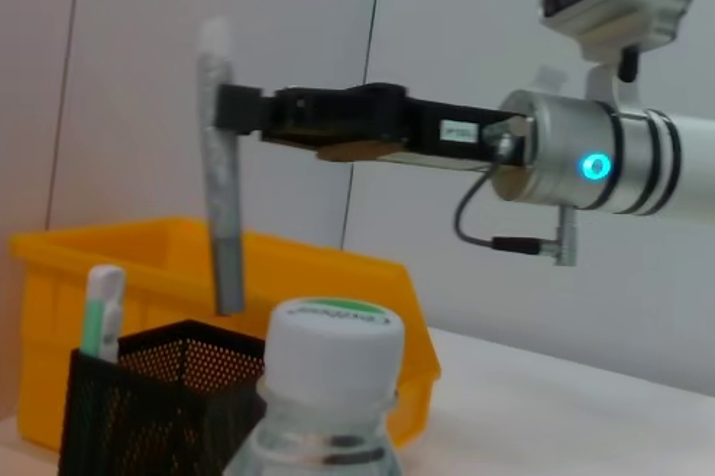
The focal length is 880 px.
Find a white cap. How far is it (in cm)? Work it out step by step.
Position in the image: (333, 353)
Edges: (265, 352), (403, 352)
Size in pixels = 403 - 265 = 138 px
Real size ≈ 3.1 cm
Distance = focal length * real size / size in pixels = 880 * 3.1 / 138 = 19.8 cm
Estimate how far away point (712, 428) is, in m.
0.687
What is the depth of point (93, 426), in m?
0.355
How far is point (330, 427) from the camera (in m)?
0.197
